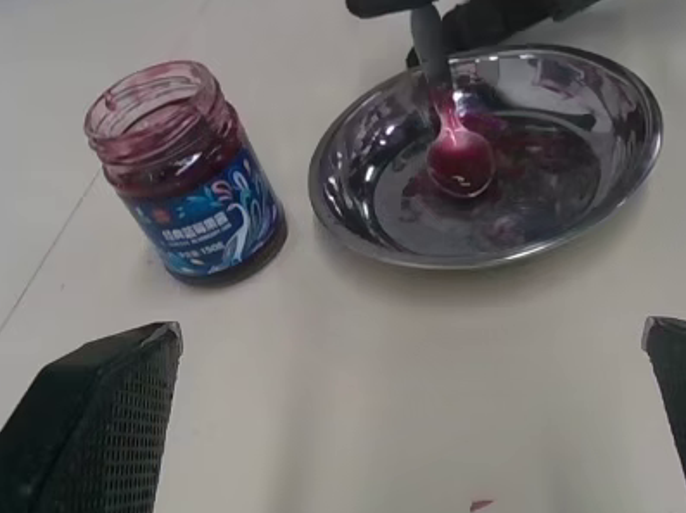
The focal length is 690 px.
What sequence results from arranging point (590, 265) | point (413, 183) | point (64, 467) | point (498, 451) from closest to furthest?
1. point (64, 467)
2. point (498, 451)
3. point (590, 265)
4. point (413, 183)

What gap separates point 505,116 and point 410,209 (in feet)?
0.21

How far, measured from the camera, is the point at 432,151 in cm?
29.1

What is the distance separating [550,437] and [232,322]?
0.13m

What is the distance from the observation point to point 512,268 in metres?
0.26

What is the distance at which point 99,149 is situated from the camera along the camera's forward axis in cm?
25.2

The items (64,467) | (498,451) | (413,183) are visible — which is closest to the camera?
(64,467)

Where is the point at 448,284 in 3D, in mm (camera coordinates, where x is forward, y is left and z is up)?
(259, -40, -11)

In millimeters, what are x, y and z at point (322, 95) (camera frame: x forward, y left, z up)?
(383, 11, 88)

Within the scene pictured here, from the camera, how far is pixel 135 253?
33.3cm

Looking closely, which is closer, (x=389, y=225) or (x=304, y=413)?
(x=304, y=413)

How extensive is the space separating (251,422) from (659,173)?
184 mm

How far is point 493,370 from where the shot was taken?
0.23 metres

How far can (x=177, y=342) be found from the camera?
0.10 metres

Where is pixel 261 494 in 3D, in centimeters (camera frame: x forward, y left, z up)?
(21.8, 2.6, -7.7)

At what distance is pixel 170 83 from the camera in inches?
10.37

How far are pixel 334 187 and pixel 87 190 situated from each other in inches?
6.69

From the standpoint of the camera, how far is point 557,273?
24.7cm

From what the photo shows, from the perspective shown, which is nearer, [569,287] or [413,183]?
[569,287]

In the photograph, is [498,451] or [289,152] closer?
[498,451]

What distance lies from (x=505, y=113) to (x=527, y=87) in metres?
0.01

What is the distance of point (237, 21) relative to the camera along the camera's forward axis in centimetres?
50.2

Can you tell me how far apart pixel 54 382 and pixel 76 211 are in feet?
1.07
